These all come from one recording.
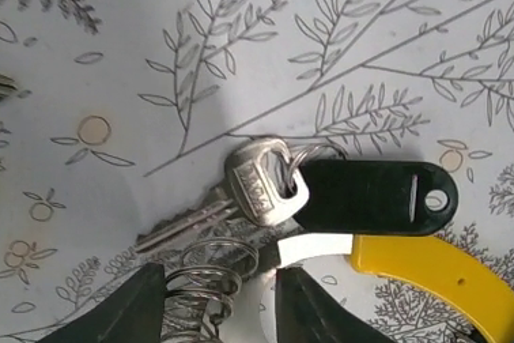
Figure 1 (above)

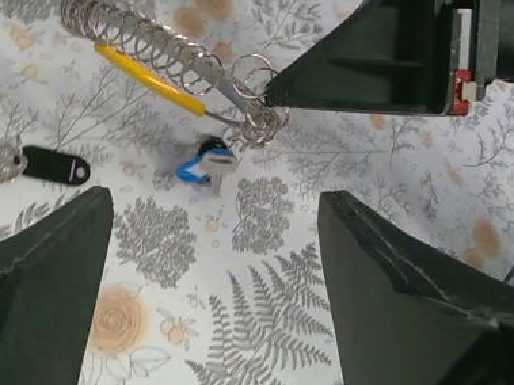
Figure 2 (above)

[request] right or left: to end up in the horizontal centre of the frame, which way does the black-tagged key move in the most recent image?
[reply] right
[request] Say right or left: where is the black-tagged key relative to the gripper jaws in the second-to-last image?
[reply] right
